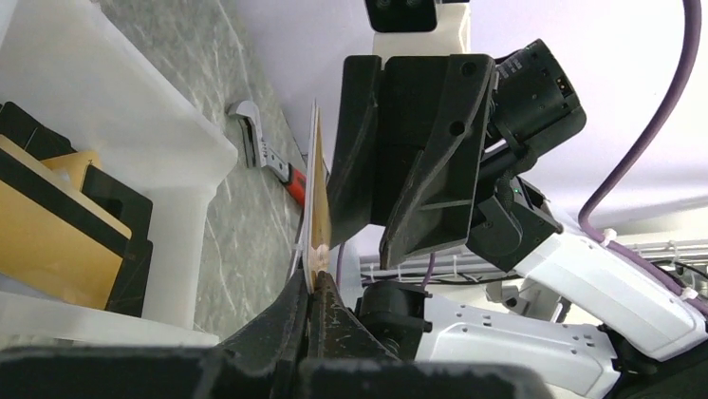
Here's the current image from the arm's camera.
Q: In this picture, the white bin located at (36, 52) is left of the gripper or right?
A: I'm going with left.
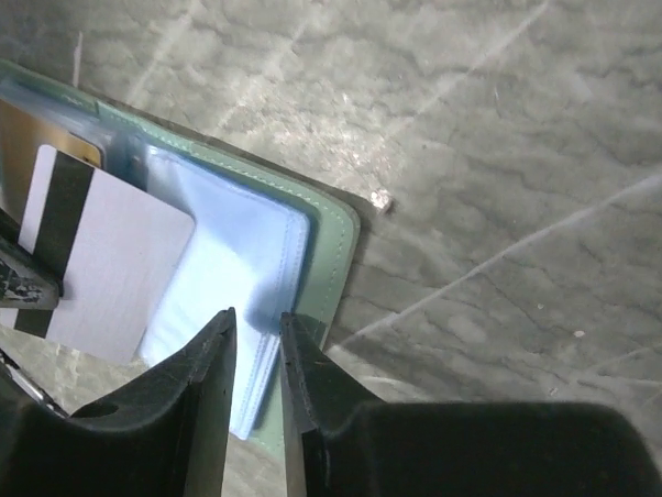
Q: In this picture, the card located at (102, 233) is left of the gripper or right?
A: I'm going with left.
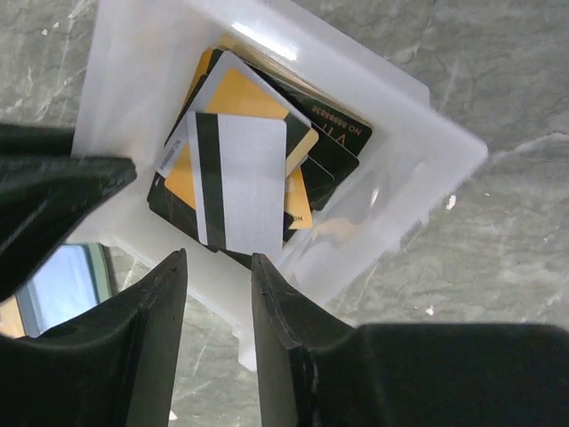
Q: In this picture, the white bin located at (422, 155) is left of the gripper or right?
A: I'm going with right.
